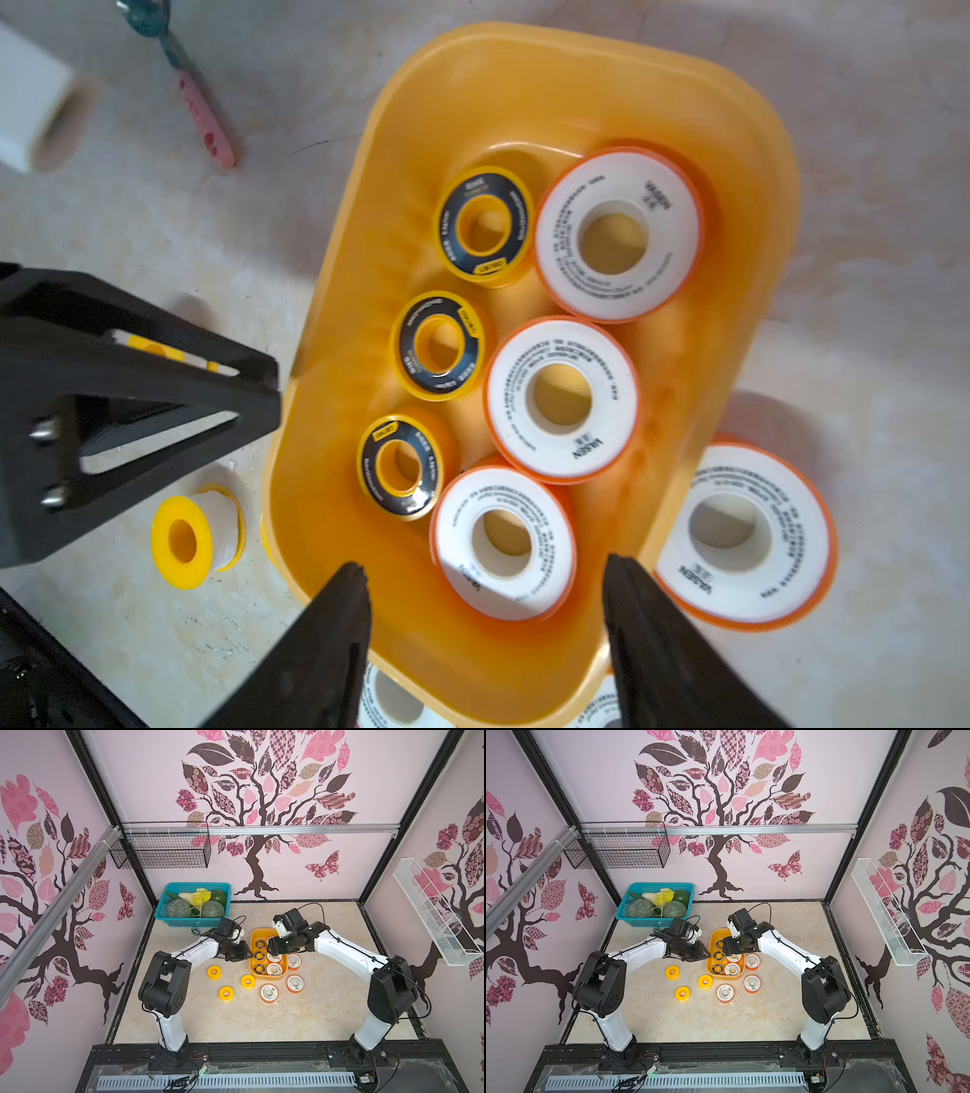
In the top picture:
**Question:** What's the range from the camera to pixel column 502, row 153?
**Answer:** The camera depth at pixel column 502, row 153 is 216 millimetres.

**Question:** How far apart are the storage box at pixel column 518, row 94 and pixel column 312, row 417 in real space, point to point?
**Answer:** distance from the storage box at pixel column 518, row 94 to pixel column 312, row 417 is roughly 174 millimetres

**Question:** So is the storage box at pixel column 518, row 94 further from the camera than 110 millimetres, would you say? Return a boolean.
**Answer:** True

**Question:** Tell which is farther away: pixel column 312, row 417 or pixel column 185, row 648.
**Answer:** Comparing how far pixel column 312, row 417 and pixel column 185, row 648 are from the camera, the farther is pixel column 185, row 648.

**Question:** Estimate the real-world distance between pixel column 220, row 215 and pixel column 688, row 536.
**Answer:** The distance of pixel column 220, row 215 from pixel column 688, row 536 is about 345 millimetres.

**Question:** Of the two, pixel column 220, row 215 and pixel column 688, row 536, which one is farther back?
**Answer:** Comparing pixel column 688, row 536 and pixel column 220, row 215, the more distant object is pixel column 220, row 215.

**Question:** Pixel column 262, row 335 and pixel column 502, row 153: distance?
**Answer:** Taking depth into account, pixel column 262, row 335 and pixel column 502, row 153 are 195 millimetres apart.

